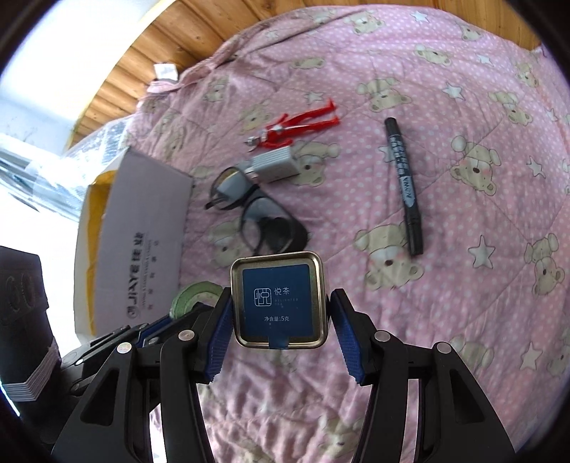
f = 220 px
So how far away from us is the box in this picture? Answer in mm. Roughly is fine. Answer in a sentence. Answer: It's roughly 230 mm from the lens.
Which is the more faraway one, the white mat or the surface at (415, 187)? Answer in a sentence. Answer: I can't find the white mat in this picture.
